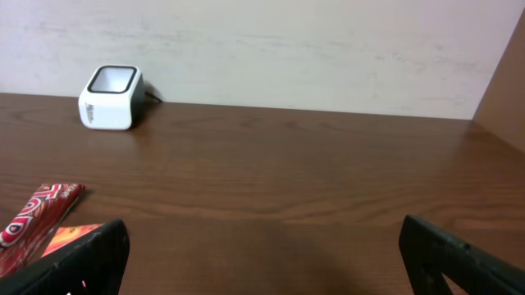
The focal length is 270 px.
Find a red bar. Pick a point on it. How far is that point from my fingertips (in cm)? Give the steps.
Where the fingertips would meet: pixel (259, 244), depth ≈ 9.5 cm
Red bar: pixel (37, 217), depth ≈ 26.0 cm
Ahead = object depth - fingertip depth = 26.0 - 9.5 = 16.5 cm
Right of the fingertips ≈ -22.0 cm
Down from the fingertips ≈ 3.6 cm
Distance = sqrt(ahead^2 + right^2 + down^2) = sqrt(16.5^2 + (-22.0)^2 + 3.6^2) = 27.7 cm
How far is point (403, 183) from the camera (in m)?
0.395
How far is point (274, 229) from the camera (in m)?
0.305
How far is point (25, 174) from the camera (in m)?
0.356
